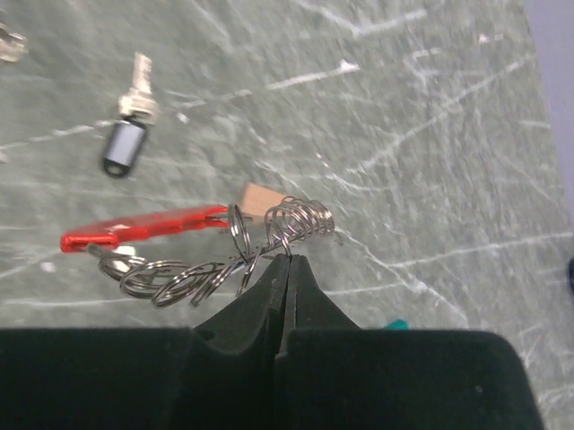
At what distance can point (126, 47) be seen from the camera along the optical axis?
11.44 inches

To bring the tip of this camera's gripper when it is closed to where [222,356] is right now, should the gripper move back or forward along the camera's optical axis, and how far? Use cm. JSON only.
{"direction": "back", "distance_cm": 10.6}

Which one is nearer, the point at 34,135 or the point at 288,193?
the point at 34,135

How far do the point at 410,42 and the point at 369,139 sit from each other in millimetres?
117

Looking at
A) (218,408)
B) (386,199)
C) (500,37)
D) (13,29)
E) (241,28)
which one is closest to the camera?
(218,408)

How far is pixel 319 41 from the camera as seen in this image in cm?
35.4

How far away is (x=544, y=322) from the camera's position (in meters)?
0.485

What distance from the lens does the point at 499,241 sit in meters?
0.450

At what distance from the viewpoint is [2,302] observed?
0.861 feet

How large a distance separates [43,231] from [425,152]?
1.142ft

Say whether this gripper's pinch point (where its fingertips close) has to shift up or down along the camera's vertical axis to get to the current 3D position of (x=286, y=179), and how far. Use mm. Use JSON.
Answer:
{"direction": "up", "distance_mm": 49}

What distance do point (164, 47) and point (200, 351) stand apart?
0.311m

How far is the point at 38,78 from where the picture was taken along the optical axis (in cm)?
26.9

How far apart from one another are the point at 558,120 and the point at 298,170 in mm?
374

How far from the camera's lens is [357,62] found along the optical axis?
37.0 centimetres

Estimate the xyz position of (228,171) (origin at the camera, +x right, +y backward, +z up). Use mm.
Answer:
(-48, -322, 36)

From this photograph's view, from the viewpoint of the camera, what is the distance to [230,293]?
323mm

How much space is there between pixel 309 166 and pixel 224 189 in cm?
8.1

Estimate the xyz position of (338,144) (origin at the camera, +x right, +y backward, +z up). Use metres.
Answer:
(0.049, -0.363, 0.066)

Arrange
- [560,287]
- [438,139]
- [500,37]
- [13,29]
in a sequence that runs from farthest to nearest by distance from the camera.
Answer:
[560,287], [500,37], [438,139], [13,29]

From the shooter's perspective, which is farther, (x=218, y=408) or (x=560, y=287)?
(x=560, y=287)

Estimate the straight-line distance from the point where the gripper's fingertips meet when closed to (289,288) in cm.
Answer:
4.5

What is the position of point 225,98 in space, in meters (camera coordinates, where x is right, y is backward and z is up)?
(-0.050, -0.320, 0.096)

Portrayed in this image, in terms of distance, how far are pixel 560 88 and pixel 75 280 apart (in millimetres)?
565

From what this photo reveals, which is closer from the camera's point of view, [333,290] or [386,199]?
[333,290]

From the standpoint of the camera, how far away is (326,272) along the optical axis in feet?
1.175

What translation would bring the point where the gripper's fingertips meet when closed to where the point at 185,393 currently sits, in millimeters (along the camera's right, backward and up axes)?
(-10, 115, 2)
